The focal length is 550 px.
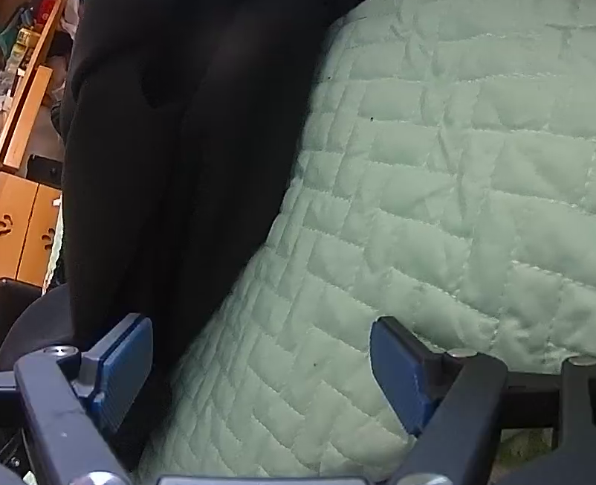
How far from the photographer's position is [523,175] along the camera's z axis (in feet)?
0.446

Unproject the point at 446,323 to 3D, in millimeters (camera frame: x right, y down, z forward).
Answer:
(42, 23, 152)

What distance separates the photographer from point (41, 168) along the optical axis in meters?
1.911

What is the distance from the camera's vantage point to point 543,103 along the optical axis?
0.439 feet

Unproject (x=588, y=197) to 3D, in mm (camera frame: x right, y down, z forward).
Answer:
(69, -9, 118)

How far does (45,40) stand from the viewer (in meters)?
2.135

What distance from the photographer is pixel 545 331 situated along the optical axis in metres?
0.123

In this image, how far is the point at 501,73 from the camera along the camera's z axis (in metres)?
0.149

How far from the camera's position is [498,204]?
14.1 centimetres

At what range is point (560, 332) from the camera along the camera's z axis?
11.9 centimetres

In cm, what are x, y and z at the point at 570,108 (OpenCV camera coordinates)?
(7.0, -3.2, 12.6)

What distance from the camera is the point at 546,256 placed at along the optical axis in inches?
4.91
